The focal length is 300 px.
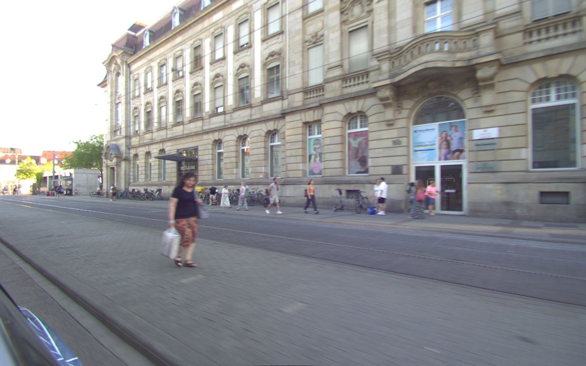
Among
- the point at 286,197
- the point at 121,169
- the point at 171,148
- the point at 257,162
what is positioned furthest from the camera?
the point at 121,169

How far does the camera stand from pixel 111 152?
39.0 meters

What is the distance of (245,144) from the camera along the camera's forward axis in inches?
1002

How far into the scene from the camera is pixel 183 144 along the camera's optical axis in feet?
100

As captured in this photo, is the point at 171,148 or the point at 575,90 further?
the point at 171,148

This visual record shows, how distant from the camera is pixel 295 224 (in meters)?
11.6

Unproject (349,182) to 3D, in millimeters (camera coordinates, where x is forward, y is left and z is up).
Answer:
(17077, -3407, -36)

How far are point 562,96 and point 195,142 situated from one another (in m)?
26.2

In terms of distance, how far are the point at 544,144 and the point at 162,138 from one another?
3238cm

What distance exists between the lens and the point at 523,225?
1015 cm

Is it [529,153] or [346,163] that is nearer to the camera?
[529,153]

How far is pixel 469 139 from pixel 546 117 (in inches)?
197

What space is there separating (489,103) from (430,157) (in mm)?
3311

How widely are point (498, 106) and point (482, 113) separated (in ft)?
2.00

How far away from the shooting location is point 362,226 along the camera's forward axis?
10611 millimetres

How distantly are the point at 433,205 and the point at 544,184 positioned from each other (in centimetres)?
399

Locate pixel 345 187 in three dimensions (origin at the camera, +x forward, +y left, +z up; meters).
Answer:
(17.11, -3.21, -0.29)

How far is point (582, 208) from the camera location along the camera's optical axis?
35.6ft

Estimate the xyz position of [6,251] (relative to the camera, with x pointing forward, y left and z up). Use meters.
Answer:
(7.14, 6.61, -1.59)

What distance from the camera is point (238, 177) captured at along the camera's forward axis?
2539 centimetres

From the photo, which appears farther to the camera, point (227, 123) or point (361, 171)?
point (227, 123)

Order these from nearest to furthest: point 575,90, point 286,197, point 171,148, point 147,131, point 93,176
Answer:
point 575,90 → point 286,197 → point 171,148 → point 147,131 → point 93,176

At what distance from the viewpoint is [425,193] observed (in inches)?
478
